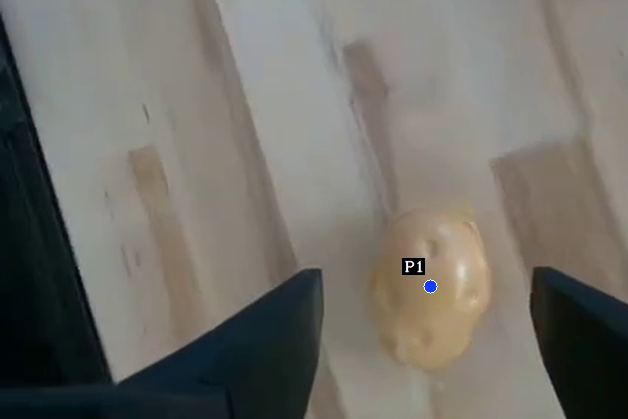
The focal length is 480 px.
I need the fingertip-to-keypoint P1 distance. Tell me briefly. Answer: Keypoint P1 is 5.7 centimetres away.
